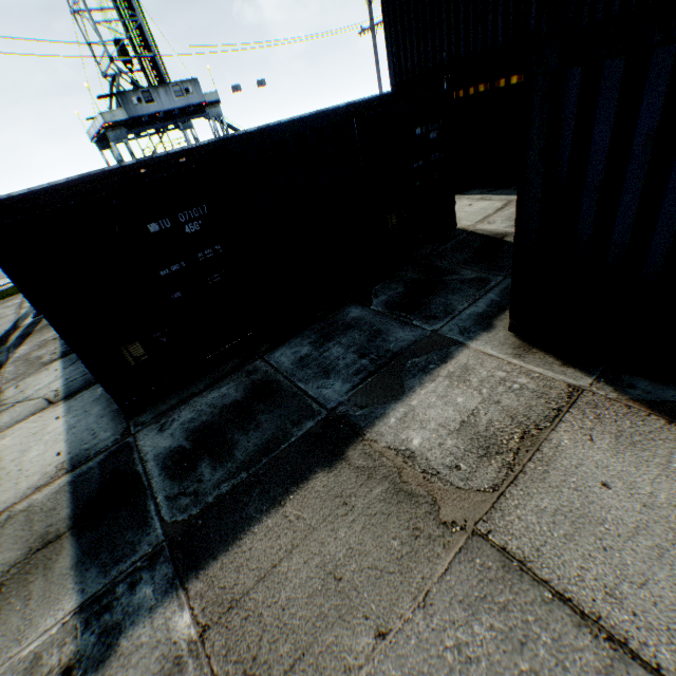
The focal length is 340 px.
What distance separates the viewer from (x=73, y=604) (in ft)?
9.71

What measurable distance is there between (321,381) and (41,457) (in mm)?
4032

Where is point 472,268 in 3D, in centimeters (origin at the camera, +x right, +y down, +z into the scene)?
(253, -130, 634)

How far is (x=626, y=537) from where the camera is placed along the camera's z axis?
2453 millimetres

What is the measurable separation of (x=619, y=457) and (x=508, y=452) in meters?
0.87

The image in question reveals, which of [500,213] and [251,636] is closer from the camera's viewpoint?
[251,636]

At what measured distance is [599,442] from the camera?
3076 millimetres

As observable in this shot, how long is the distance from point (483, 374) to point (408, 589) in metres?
2.46

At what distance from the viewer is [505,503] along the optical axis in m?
2.83

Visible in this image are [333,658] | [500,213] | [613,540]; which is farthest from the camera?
[500,213]

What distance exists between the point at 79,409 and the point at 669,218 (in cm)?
777

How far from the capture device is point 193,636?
8.40 ft

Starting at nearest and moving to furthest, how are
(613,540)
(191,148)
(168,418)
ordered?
(613,540)
(191,148)
(168,418)

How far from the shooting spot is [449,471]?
3172 mm

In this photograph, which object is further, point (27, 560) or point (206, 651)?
point (27, 560)

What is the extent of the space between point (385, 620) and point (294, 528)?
1033mm

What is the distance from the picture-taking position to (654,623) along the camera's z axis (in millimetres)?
2068

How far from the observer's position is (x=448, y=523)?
2.80 m

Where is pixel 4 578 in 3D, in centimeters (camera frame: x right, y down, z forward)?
(-327, 236, 332)

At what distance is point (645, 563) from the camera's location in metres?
2.31

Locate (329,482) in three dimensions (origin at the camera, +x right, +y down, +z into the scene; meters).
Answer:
(-0.09, 1.44, 3.37)

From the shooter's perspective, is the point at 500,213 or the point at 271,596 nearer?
the point at 271,596

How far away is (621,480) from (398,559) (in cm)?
194
